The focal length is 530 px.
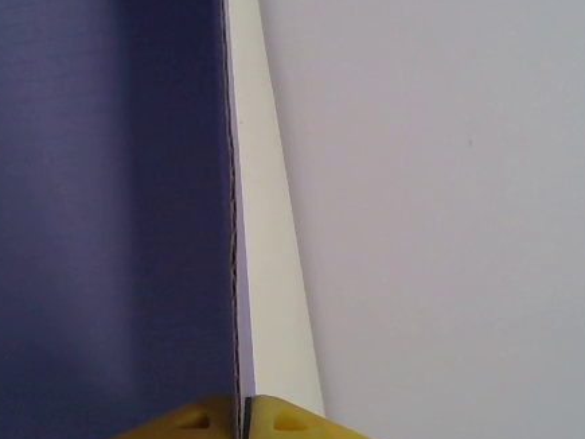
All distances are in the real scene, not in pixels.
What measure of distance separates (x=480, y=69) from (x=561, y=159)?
10.4 cm

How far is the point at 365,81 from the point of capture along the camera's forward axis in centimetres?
49.3

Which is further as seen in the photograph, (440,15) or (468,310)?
(468,310)

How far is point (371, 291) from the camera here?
1.828 feet

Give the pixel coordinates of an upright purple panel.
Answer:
(39, 178)

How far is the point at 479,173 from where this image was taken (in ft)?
1.61

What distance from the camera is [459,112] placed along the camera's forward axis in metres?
0.48

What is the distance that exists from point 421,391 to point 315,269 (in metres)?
0.17

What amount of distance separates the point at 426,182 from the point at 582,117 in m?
0.13

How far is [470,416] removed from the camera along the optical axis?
0.57 m

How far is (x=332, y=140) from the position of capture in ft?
1.70

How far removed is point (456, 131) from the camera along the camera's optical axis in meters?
0.48

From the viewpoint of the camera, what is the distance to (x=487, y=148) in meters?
0.48

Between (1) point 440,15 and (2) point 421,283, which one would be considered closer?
(1) point 440,15

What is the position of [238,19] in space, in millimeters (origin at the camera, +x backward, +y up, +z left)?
(-434, 165, 45)

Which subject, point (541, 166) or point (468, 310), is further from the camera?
point (468, 310)

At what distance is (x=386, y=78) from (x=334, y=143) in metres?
0.08

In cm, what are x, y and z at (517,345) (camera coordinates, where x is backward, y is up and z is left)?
(-53.4, -12.4, -21.9)
